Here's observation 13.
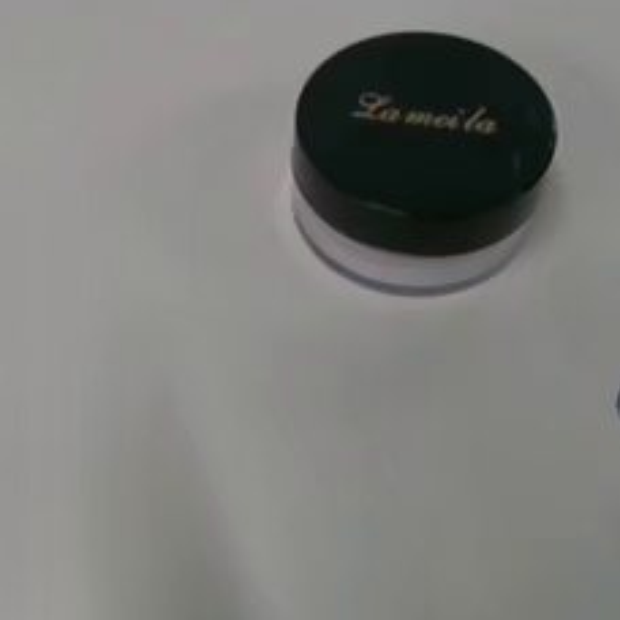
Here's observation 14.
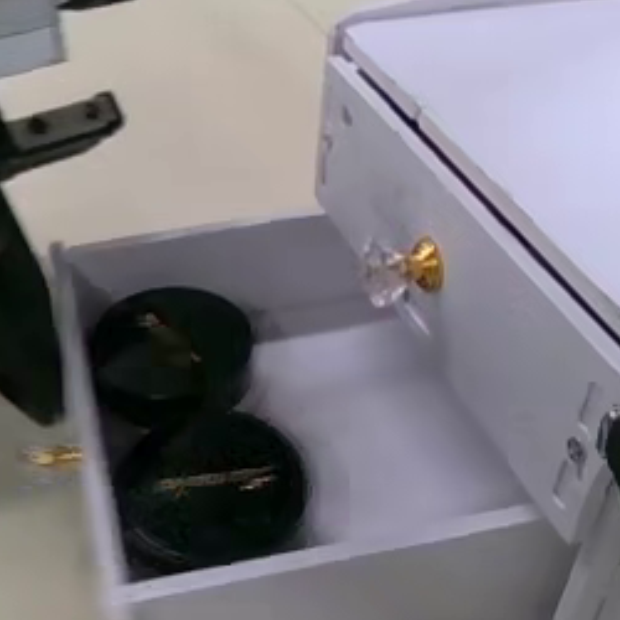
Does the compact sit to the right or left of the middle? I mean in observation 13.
right
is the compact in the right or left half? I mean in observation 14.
left
